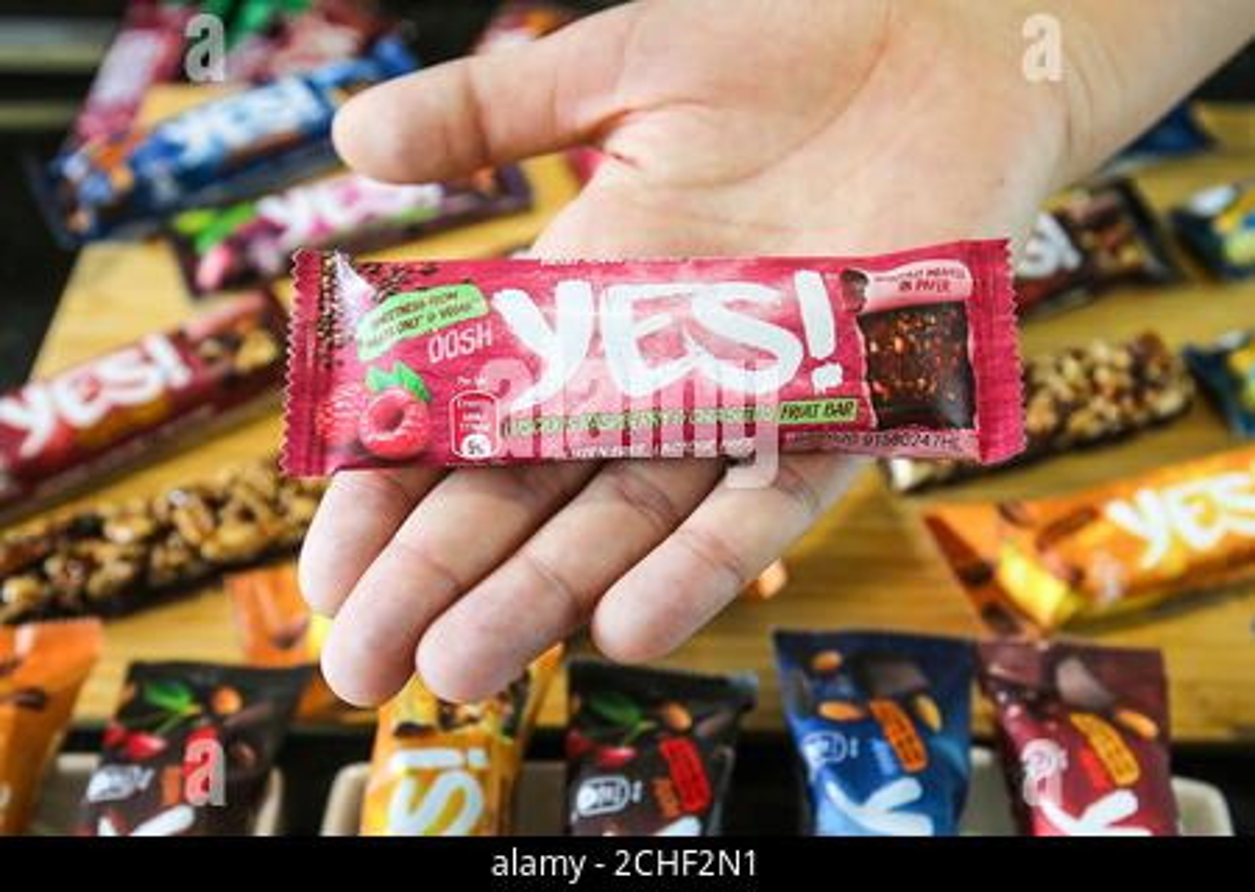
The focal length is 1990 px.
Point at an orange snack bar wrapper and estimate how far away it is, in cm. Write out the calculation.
Position in the image: (453, 759)
Opposite edges: (363, 832), (559, 662)
Size in the image = sqrt((559 - 363)^2 + (832 - 662)^2) = 259 px
Physical size ≈ 5.8 cm
Distance = focal length * physical size / size in the image = 1990 * 5.8 / 259 = 44.6 cm
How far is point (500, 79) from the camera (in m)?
0.462
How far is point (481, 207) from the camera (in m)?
0.598
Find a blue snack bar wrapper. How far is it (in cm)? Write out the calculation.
Position in the image: (213, 149)
Opposite edges: (54, 213), (416, 65)
Size in the image = sqrt((416 - 54)^2 + (213 - 65)^2) = 391 px
Physical size ≈ 11.9 cm
Distance = focal length * physical size / size in the image = 1990 * 11.9 / 391 = 60.6 cm
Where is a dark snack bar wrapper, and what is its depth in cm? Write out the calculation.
Position in the image: (648, 358)
Opposite edges: (291, 369), (1016, 352)
Size in the image = sqrt((1016 - 291)^2 + (369 - 352)^2) = 725 px
Physical size ≈ 15.4 cm
Distance = focal length * physical size / size in the image = 1990 * 15.4 / 725 = 42.3 cm
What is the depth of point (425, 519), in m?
0.408
